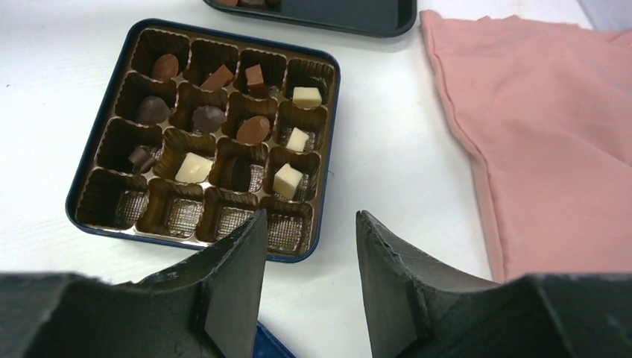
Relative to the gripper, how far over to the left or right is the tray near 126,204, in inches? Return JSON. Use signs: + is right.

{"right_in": -6.3}

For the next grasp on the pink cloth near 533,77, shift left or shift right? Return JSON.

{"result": "right"}

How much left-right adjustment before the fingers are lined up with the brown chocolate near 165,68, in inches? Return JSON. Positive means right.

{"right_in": -5.4}

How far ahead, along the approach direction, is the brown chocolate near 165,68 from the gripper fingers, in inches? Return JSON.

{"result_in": 7.4}

